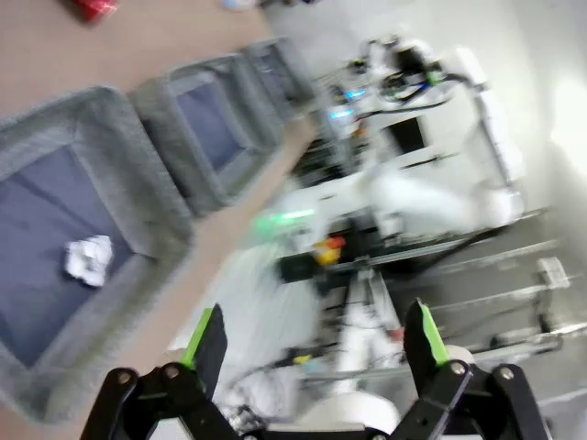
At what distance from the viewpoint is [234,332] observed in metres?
0.728

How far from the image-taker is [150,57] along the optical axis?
478mm

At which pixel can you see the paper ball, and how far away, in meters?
[90,258], 0.308 meters

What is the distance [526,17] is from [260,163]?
3331 mm

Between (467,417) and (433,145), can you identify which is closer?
(467,417)

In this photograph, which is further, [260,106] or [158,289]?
[260,106]

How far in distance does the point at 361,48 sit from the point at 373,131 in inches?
47.73

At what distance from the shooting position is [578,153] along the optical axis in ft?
7.121

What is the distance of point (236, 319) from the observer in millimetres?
749

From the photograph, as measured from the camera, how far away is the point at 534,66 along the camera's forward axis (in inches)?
99.74

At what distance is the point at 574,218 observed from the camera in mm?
2541

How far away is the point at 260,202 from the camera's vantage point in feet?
2.307

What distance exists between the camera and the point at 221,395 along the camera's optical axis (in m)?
0.631

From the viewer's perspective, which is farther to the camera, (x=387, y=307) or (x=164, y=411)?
(x=387, y=307)

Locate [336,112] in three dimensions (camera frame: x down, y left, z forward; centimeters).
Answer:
(-69.5, -23.4, 195.8)

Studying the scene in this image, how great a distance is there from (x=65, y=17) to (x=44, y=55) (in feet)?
0.269

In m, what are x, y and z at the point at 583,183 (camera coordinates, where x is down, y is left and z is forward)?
(-0.377, -2.585, 2.189)

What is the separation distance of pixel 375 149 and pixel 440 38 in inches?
64.37
